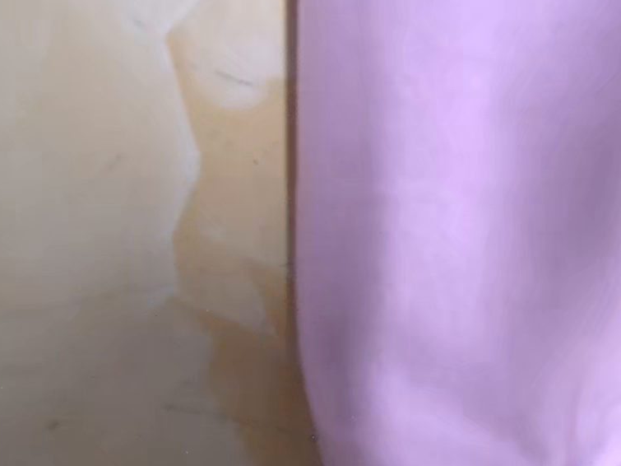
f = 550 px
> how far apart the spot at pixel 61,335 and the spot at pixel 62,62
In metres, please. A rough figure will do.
about 0.03 m
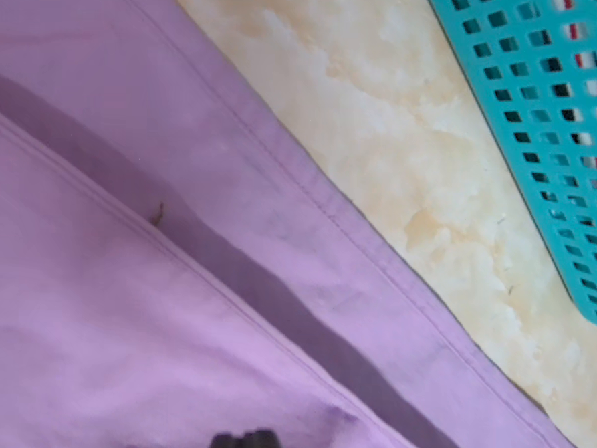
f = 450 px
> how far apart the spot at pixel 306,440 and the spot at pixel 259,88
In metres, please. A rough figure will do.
about 0.13 m
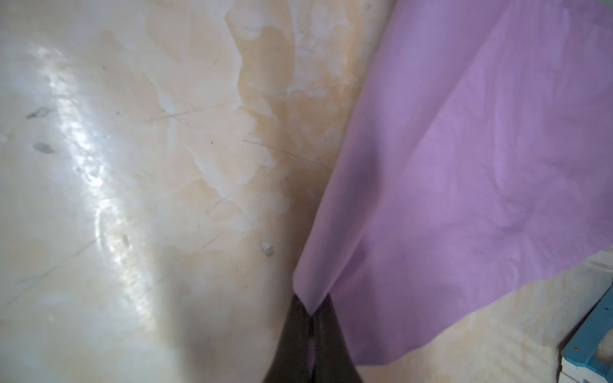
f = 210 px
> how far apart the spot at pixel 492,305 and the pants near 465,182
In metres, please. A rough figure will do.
about 0.14 m
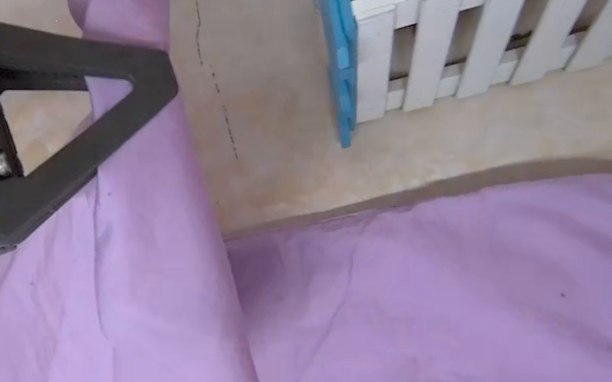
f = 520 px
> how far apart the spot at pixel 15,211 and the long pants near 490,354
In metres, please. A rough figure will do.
about 0.27 m
